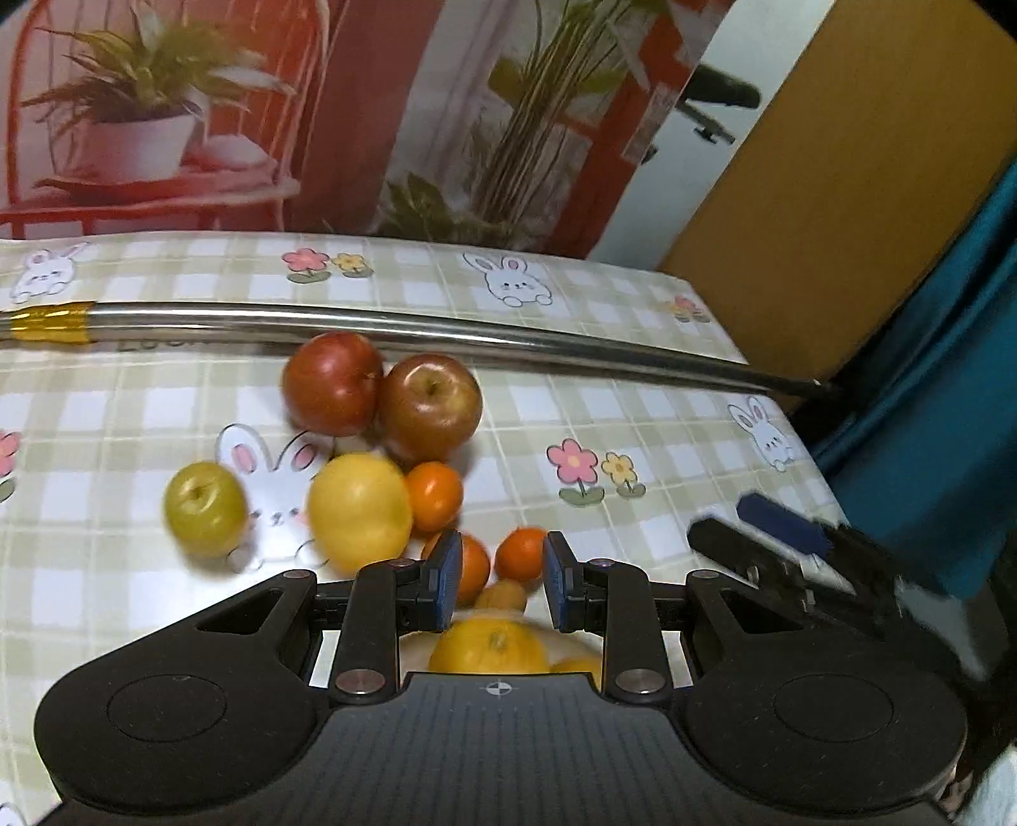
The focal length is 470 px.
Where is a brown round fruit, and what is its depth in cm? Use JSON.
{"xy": [334, 377], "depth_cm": 23.7}
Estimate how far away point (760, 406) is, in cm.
48.9
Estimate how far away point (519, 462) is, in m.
0.317
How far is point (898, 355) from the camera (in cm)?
49.9
